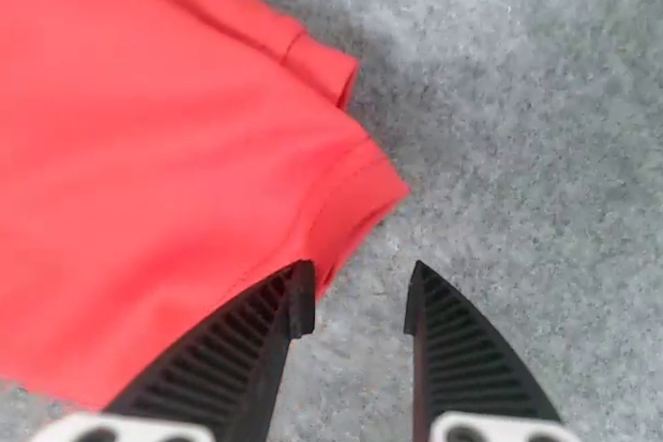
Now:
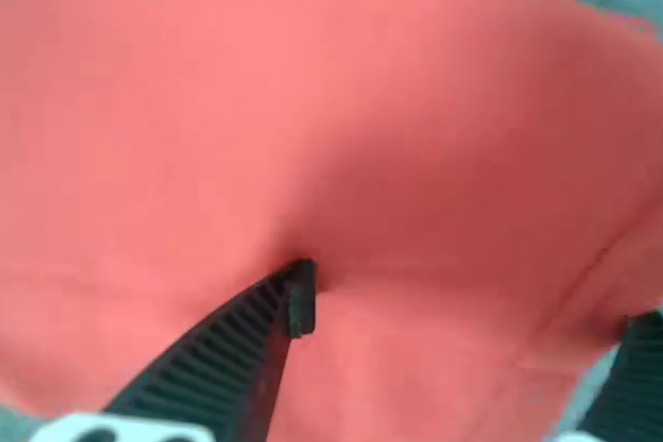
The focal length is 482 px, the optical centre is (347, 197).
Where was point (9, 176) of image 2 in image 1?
out of view
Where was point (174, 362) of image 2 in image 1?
on the gripper
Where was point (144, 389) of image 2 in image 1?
on the gripper
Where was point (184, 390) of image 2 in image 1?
on the gripper
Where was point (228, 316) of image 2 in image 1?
on the gripper
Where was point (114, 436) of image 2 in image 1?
on the gripper
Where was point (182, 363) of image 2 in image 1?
on the gripper
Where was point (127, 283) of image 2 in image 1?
out of view
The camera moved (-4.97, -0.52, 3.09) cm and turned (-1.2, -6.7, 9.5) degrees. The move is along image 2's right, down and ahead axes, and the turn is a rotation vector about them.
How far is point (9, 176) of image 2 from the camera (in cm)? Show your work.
Same point in image 1: out of view, so can't triangulate
Depth by eye ≈ 13.3 cm
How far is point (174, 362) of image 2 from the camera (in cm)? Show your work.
Same point in image 1: it moves with the camera, so can't triangulate
Depth by eye ≈ 9.0 cm
